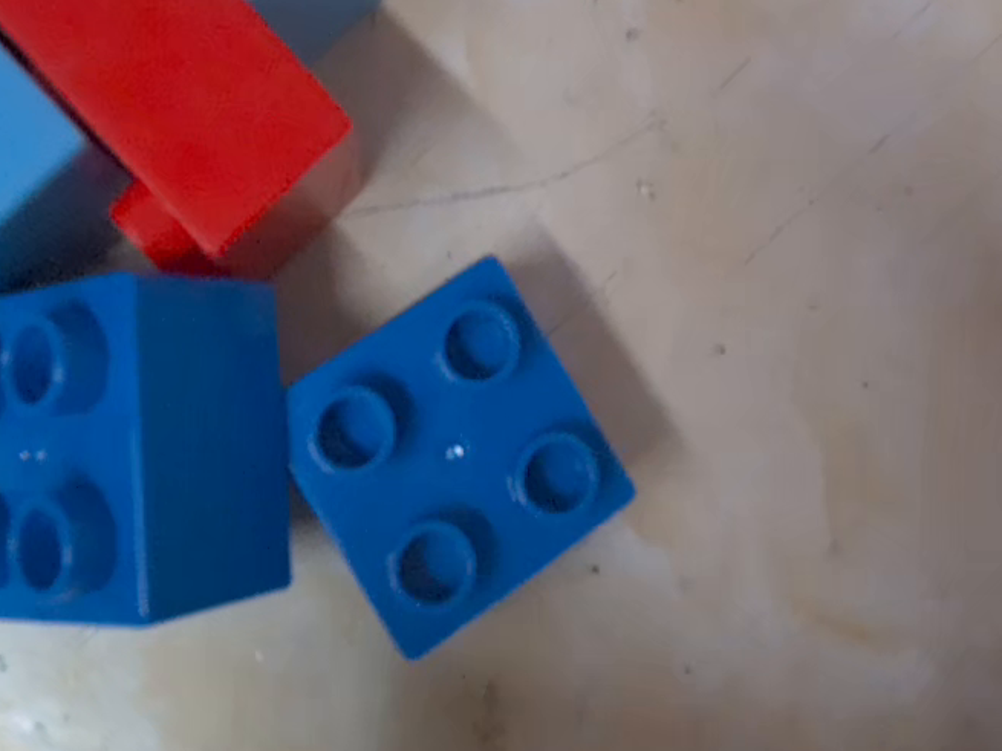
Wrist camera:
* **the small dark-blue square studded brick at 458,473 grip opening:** 3.1cm
